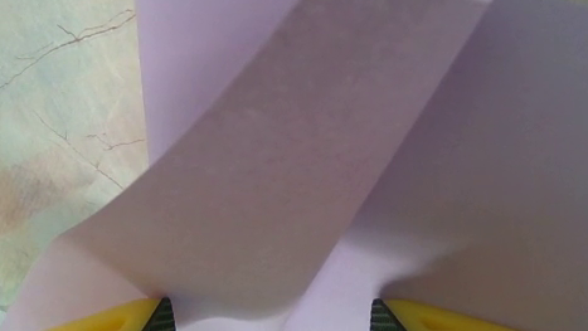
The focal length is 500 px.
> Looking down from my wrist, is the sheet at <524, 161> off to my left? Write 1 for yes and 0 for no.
0
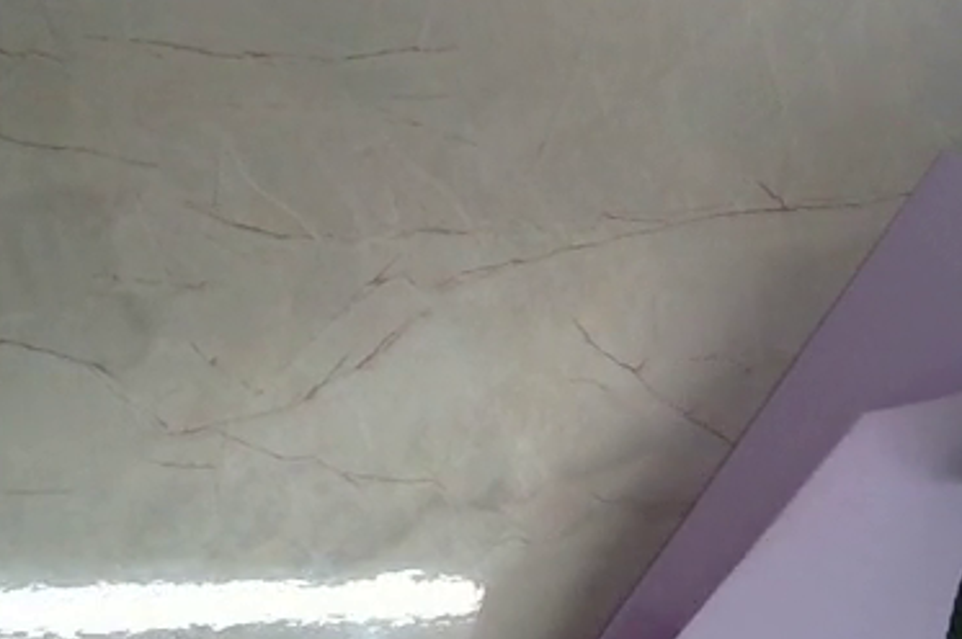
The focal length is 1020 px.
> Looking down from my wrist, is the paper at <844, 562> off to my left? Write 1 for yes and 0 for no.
0
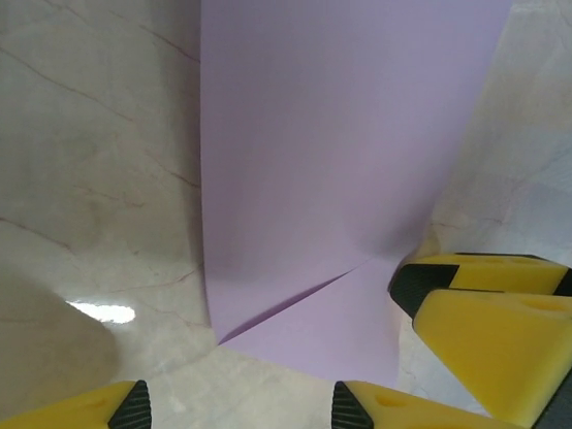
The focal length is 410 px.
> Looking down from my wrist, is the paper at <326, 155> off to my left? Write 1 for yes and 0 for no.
0
